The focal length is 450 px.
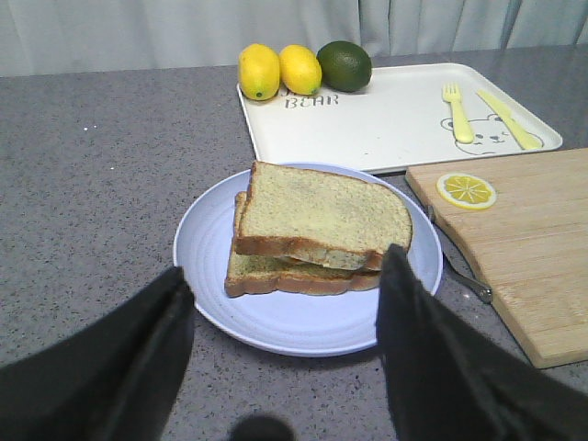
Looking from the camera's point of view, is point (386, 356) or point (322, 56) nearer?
point (386, 356)

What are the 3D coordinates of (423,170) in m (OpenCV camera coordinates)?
(0.140, -0.032, 0.494)

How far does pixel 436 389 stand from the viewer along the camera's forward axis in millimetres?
85

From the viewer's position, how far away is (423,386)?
9.0 cm

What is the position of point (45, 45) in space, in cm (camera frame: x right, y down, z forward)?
(-37.0, -22.9, 67.5)

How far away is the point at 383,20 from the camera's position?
0.76m

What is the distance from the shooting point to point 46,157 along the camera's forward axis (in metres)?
0.53

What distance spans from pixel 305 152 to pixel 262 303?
23.4 cm

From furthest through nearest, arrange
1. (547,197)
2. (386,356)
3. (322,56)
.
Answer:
(322,56), (547,197), (386,356)

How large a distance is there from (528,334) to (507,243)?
99mm

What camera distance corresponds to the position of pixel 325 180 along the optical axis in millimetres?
410

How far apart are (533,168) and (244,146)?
331 millimetres

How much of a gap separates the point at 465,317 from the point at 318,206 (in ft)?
0.48

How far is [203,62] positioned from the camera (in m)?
0.74

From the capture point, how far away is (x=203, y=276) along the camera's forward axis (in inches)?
14.73

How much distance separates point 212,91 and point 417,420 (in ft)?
2.08

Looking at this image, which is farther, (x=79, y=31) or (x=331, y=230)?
(x=79, y=31)

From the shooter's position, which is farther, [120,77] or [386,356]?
[120,77]

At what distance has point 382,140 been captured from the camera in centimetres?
57.1

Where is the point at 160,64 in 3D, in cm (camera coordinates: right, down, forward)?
(-21.7, -21.8, 73.0)

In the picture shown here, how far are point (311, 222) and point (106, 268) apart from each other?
0.615 ft

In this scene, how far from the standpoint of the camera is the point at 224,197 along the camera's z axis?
44.1 centimetres

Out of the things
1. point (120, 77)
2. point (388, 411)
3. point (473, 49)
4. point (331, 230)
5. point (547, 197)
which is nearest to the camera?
point (388, 411)
